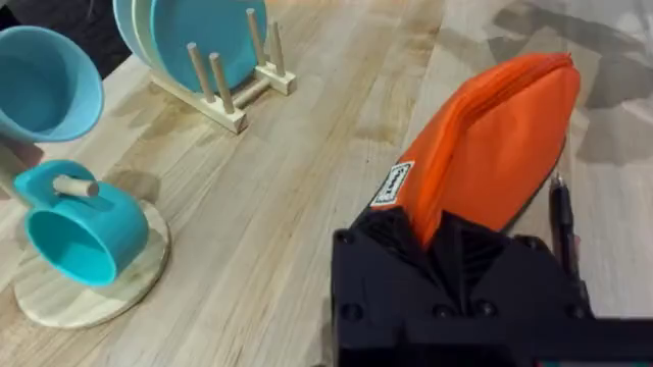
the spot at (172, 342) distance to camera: 233 millimeters
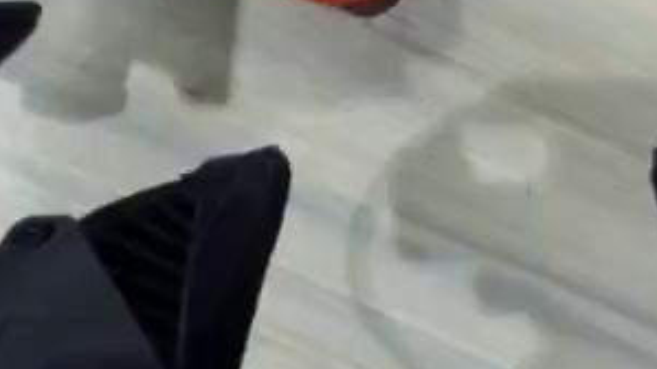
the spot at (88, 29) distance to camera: 489 millimeters
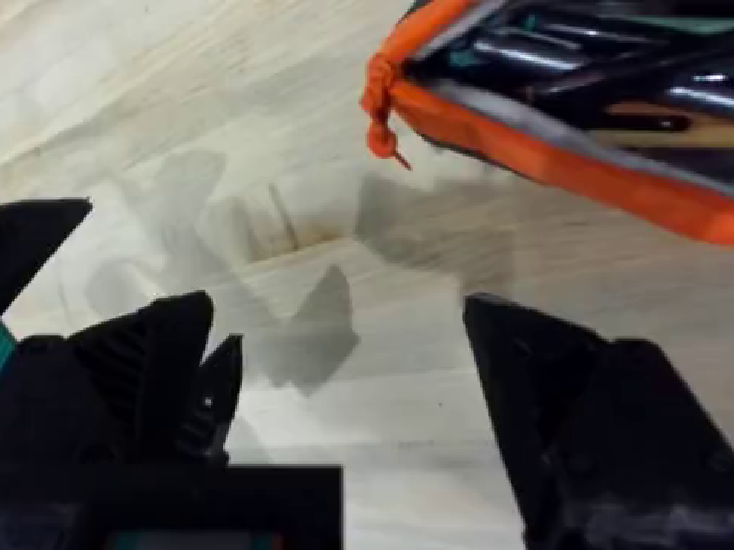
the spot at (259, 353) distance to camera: 396 millimeters
